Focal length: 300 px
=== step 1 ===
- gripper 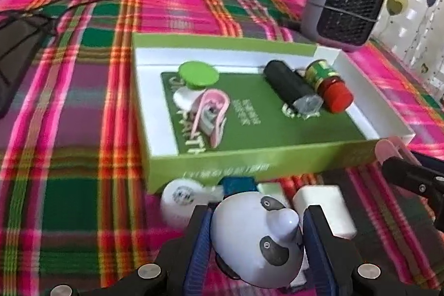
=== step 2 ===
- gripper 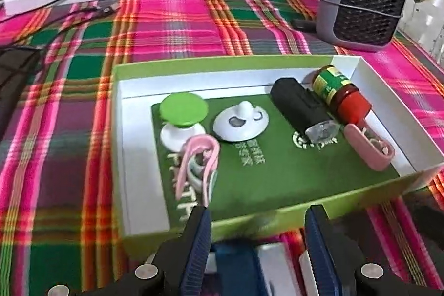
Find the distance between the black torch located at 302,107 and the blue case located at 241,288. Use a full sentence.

In the real scene, the black torch located at 302,107 and the blue case located at 241,288 are separated by 14.7 cm, point to point.

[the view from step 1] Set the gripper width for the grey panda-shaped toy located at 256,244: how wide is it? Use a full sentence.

To grasp the grey panda-shaped toy located at 256,244, the gripper must open about 3.3 cm.

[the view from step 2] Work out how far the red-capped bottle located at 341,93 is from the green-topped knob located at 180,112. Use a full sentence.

The distance from the red-capped bottle located at 341,93 to the green-topped knob located at 180,112 is 13.8 cm.

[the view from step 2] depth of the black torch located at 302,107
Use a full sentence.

The distance from the camera to the black torch located at 302,107 is 23.8 cm.

